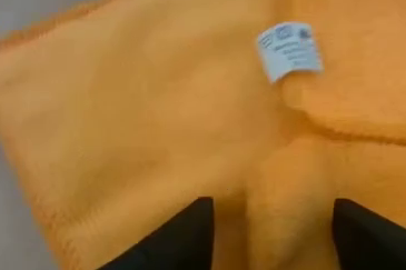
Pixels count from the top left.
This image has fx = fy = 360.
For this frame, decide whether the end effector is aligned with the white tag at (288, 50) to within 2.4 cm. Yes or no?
No.

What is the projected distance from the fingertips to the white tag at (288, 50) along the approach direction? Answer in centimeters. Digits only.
4.2

